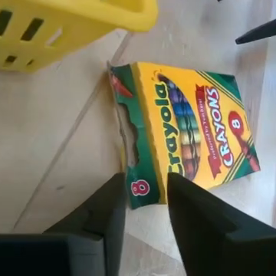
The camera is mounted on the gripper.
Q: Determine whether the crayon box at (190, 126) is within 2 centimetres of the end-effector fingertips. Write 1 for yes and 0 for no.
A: 0
